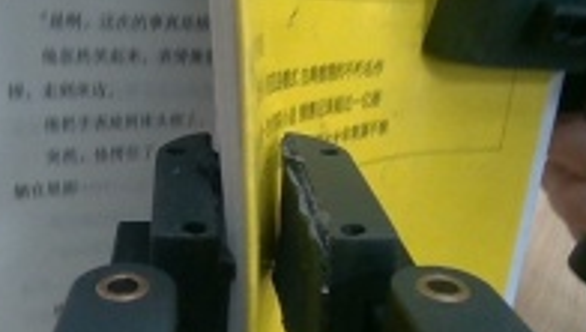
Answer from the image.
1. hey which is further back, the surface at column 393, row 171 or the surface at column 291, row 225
the surface at column 393, row 171
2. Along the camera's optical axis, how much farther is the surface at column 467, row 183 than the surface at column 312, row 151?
about 66 mm
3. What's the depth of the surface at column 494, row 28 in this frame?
about 152 mm
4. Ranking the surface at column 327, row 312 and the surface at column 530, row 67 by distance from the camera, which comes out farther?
the surface at column 530, row 67
